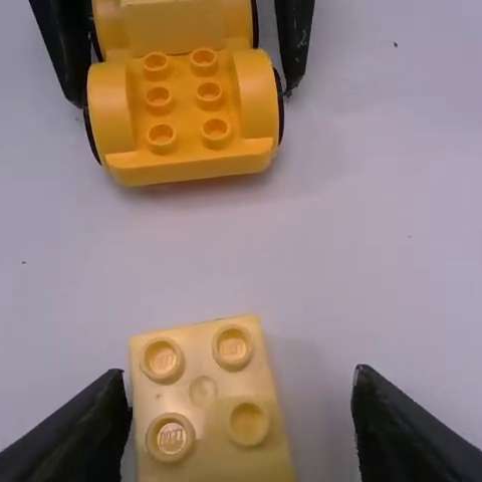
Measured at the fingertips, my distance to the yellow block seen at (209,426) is 1.4 cm.
